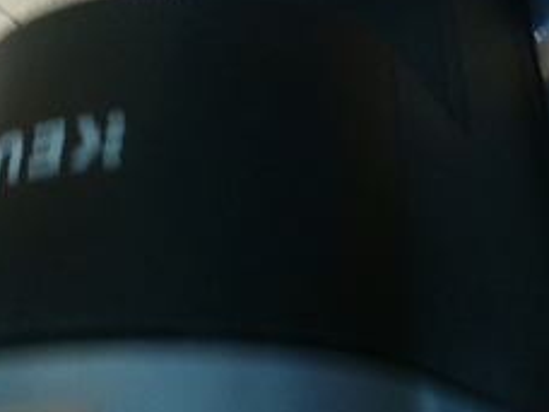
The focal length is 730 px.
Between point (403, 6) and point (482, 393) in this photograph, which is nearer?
point (482, 393)

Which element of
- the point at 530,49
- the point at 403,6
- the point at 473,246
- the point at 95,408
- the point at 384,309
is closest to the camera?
the point at 95,408

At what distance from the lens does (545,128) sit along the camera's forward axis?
0.283 m

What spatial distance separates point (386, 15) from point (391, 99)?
0.297 ft

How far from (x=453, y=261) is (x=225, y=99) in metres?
0.067

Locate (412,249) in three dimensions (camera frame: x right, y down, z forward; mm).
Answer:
(28, 9, 153)

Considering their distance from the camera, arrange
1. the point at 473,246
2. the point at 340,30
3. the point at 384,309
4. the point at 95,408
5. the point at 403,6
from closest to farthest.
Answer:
the point at 95,408 < the point at 384,309 < the point at 340,30 < the point at 473,246 < the point at 403,6

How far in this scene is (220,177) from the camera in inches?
5.22

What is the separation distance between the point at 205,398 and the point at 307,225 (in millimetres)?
37

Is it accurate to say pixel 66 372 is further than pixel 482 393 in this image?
No

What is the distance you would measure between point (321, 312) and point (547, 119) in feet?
0.635

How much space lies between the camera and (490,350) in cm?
17.5

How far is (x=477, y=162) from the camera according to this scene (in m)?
0.209

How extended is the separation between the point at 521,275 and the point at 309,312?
106 mm

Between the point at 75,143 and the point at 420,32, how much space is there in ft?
0.454

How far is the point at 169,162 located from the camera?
0.133 metres

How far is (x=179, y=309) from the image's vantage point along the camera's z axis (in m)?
0.121

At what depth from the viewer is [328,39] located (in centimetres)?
15.7

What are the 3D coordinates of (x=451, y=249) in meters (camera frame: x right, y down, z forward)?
(0.040, 0.010, 0.171)

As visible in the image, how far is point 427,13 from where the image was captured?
239mm

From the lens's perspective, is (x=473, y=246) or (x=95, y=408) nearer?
(x=95, y=408)

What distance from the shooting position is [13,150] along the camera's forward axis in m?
0.142

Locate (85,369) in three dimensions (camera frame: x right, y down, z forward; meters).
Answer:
(-0.030, 0.026, 0.116)
